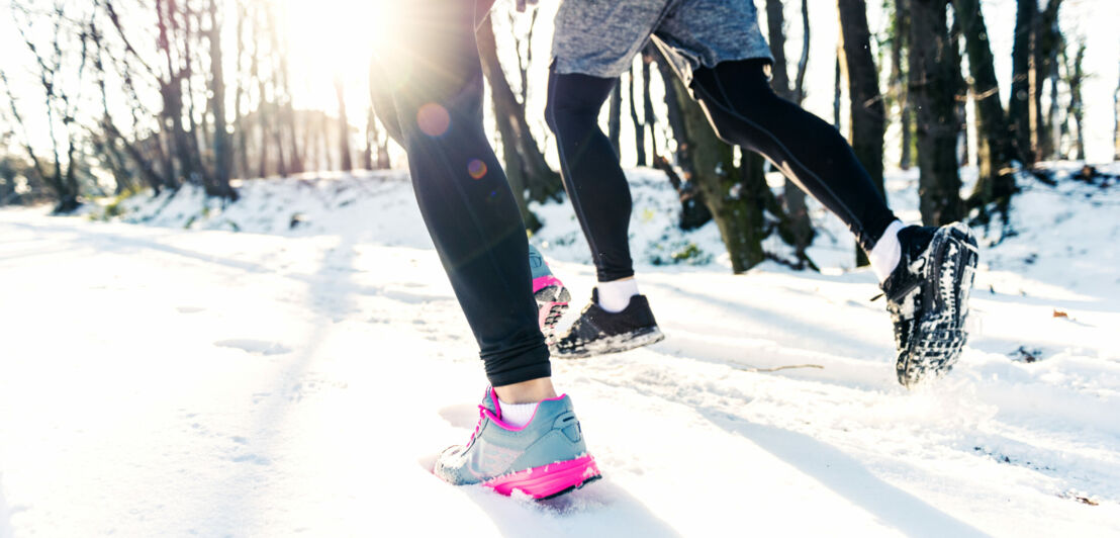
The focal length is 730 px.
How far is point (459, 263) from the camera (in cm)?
111.8
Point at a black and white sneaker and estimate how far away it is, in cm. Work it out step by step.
Pixel: (931, 299)
Opposite edges: (916, 383), (941, 227)
Apparent size = √((941 - 916)² + (383 - 227)²) = 158 px
Actual size ≈ 28.9 cm
Distance = focal length × actual size / apparent size = 730 × 28.9 / 158 = 133.5 cm
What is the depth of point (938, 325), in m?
1.326
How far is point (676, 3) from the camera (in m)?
1.572
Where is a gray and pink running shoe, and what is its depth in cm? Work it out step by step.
Pixel: (522, 453)
Opposite edges: (437, 459), (584, 448)
Apparent size = √((584 - 437)² + (459 - 448)²) = 147 px
Actual size ≈ 22.3 cm
Distance = focal length × actual size / apparent size = 730 × 22.3 / 147 = 110.7 cm
